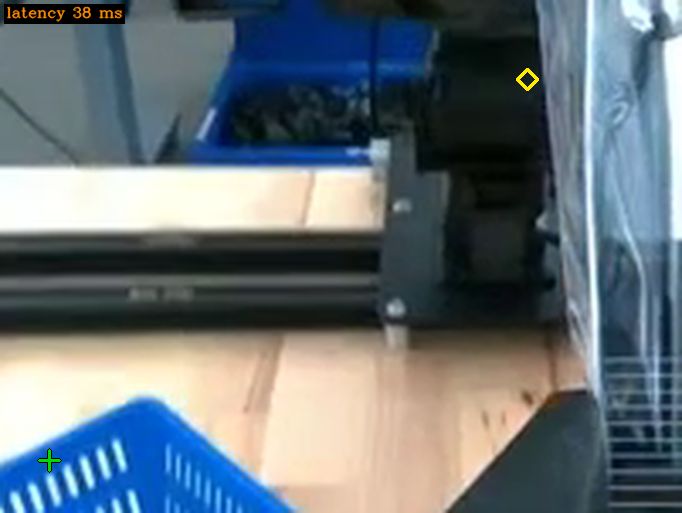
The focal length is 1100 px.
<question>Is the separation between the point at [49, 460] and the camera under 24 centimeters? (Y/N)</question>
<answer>N.</answer>
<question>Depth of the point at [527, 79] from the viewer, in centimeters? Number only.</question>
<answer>50.7</answer>
